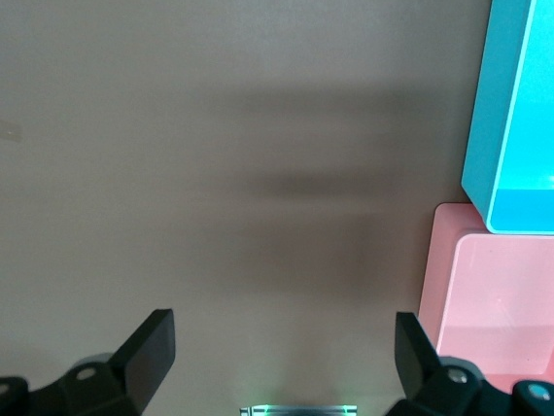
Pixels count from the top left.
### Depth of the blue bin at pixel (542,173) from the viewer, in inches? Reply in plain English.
That's 18.9 inches.

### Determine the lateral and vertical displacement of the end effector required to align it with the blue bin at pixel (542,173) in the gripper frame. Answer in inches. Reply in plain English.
Move 12.2 inches to the right and 1.4 inches up.

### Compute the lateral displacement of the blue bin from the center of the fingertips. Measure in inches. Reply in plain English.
Estimate: 12.2 inches to the right.

